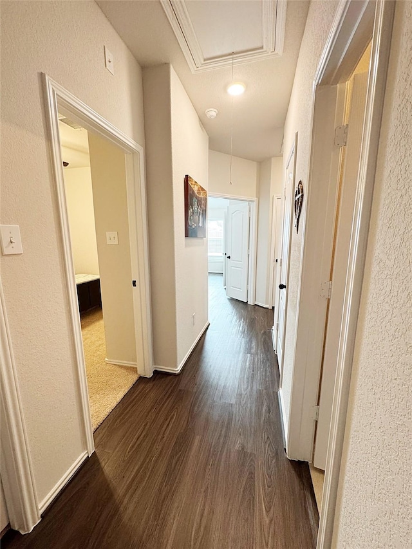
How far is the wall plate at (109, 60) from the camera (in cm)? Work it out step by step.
Opposite edges: (104, 45), (113, 75)
Real size ≈ 19.8 cm
Apparent size = √((113 - 104)² + (75 - 45)²) = 31 px
Focal length ≈ 230 px
Depth = focal length × real size / apparent size = 230 × 19.8 / 31 = 146.9 cm
